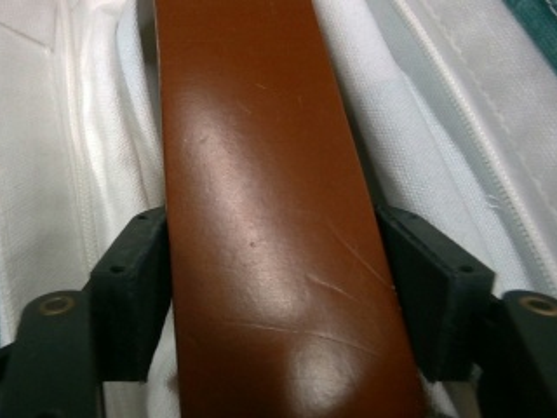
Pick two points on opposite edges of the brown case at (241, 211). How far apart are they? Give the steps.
Physical size ~ 4.7 cm
Opposite edges: (167, 217), (370, 203)
Apparent size = sqrt((370 - 167)**2 + (217 - 203)**2) = 203 px
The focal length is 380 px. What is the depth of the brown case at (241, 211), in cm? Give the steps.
Distance from the camera = focal length * physical size / apparent size = 380 * 4.7 / 203 = 8.8 cm
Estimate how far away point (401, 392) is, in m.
0.073
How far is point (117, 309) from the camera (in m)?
0.067
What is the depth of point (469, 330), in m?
0.069
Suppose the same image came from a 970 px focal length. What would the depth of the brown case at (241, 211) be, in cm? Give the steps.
Distance from the camera = focal length * physical size / apparent size = 970 * 4.7 / 203 = 22.5 cm
